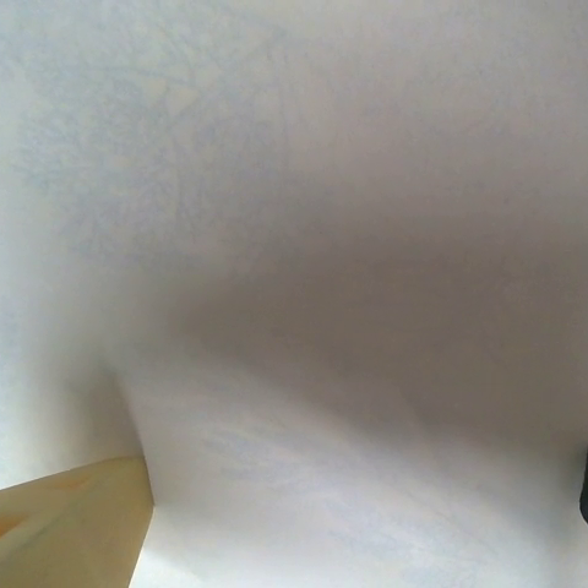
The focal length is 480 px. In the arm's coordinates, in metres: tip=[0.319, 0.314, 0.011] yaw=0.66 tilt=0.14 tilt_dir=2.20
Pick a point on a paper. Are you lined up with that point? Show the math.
Paper: pixel (384, 256)
Where the gripper would land: (373, 475)
Error right in the image ≈ 0.002 m
Error up in the image ≈ 0.044 m
Image right, in the arm's axes = (cos(yaw), sin(yaw)) = (cos(0.66), sin(0.66)) = (0.790, 0.613)
Image up, in the arm's axes = (-sin(yaw), cos(yaw)) = (-0.613, 0.790)
Move = error right × image right + error up × image up = 0.002 × (0.790, 0.613) + 0.044 × (-0.613, 0.790) = (-0.025, 0.036) m
New position = tip + move = (0.319, 0.314) + (-0.025, 0.036) = (0.294, 0.350) m
Length of the move = √((-0.025)² + 0.036²) = 0.044 m
Lined up (within 0.02 m)? 0.044 ≥ 0.02, so no
